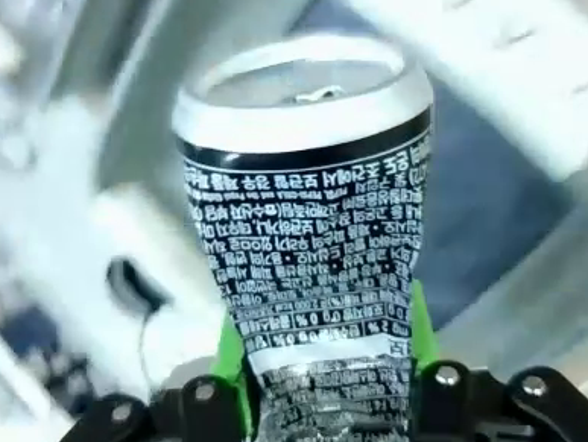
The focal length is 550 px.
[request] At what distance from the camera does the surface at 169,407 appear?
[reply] Approx. 12.3 cm.
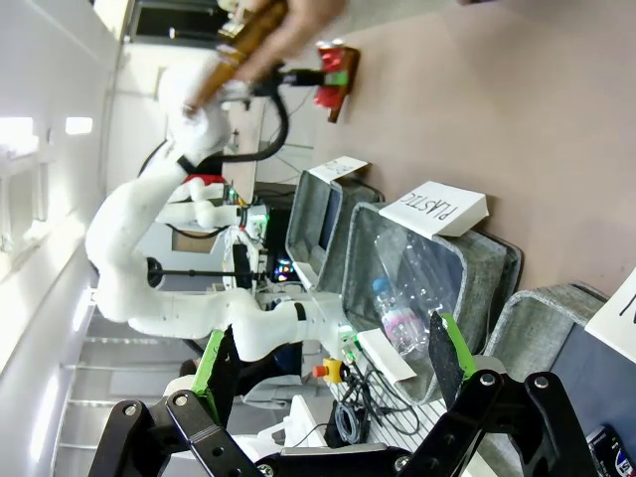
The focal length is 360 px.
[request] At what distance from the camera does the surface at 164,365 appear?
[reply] Approx. 408.6 cm.
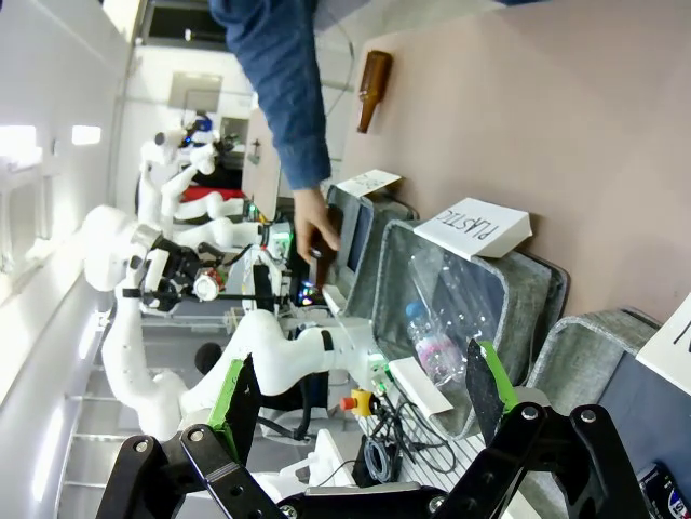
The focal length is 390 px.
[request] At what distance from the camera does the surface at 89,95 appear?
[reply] Approx. 350.4 cm.
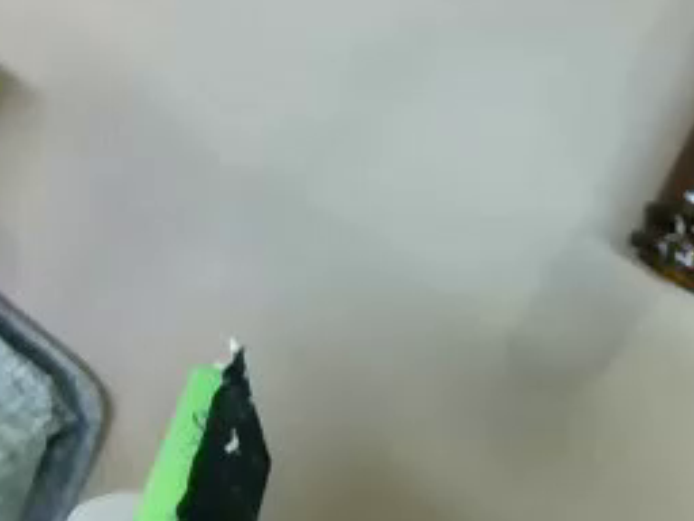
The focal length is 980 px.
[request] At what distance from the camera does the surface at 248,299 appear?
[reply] Approx. 25.4 cm.
